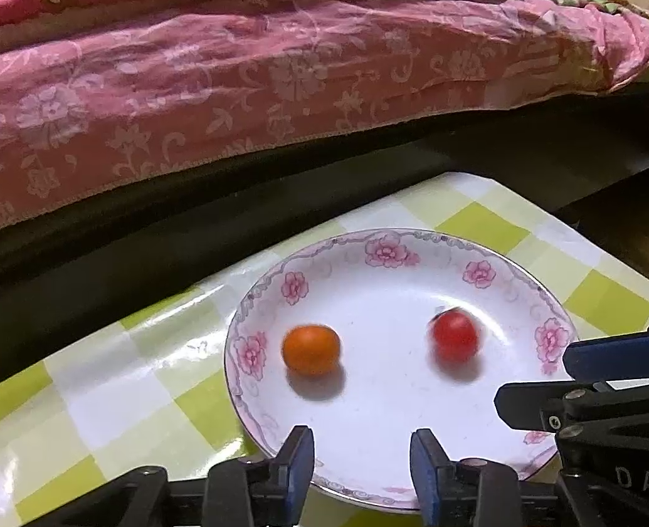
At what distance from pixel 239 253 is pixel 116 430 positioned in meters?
0.15

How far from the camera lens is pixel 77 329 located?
277 mm

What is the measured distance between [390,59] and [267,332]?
227 mm

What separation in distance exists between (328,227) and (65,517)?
28.7 cm

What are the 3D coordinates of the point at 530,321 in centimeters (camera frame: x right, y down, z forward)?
(11.7, 3.1, 24.7)

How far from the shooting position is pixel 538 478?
192 millimetres

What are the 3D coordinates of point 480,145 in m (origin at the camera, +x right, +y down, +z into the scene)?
(0.144, -0.115, 0.416)

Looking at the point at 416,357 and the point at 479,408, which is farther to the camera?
the point at 416,357

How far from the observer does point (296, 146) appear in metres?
0.34

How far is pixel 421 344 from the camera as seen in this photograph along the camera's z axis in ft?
0.84

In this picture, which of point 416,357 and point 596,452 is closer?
point 596,452

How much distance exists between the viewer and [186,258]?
1.008 feet

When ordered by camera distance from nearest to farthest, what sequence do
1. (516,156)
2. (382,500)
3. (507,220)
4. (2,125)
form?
(382,500)
(2,125)
(507,220)
(516,156)

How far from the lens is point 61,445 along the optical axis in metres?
0.21

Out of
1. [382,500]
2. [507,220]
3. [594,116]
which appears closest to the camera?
[382,500]

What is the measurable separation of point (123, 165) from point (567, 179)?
0.52 metres

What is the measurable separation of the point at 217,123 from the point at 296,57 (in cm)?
7.0

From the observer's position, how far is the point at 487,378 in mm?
234

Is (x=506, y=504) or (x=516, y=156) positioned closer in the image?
(x=506, y=504)

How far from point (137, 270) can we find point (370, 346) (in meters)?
0.16

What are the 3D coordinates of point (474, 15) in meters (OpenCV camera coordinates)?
(0.130, -0.232, 0.370)

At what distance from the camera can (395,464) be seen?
0.651 feet

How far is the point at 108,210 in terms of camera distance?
275 millimetres
